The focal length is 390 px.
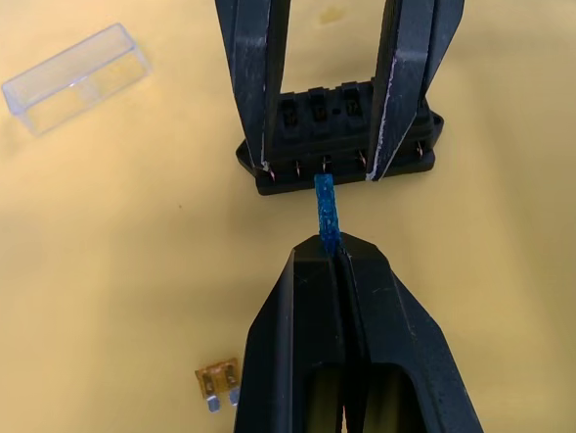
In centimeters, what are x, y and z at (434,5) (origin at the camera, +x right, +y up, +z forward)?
(3.4, 4.8, 8.7)

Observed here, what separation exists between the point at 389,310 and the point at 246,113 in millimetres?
58

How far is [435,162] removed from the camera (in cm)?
19.6

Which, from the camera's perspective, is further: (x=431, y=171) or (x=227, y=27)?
(x=431, y=171)

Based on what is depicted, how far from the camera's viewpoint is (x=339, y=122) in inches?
7.33

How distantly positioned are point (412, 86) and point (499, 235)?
11.2cm

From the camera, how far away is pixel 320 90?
0.190m

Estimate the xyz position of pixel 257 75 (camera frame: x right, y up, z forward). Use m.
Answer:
(-0.007, 0.033, 0.091)

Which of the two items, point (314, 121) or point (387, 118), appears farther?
point (314, 121)

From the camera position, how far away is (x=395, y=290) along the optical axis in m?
0.068

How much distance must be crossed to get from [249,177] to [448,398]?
0.167m

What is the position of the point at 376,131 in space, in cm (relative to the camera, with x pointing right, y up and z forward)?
(2.2, 2.1, 9.7)

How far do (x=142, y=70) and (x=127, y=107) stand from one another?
0.030m

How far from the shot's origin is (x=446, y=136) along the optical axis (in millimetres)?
201

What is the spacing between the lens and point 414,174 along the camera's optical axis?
0.641ft

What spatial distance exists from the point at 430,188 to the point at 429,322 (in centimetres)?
13.7

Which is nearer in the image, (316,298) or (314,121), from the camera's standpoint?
(316,298)

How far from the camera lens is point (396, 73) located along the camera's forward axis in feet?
0.291

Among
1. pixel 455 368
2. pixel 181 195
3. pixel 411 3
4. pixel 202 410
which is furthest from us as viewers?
pixel 181 195

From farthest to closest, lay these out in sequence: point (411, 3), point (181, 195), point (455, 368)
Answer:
point (181, 195)
point (411, 3)
point (455, 368)

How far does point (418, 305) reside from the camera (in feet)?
0.221

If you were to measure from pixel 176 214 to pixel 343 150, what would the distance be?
9.3 cm

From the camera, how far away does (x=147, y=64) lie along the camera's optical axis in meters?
0.257
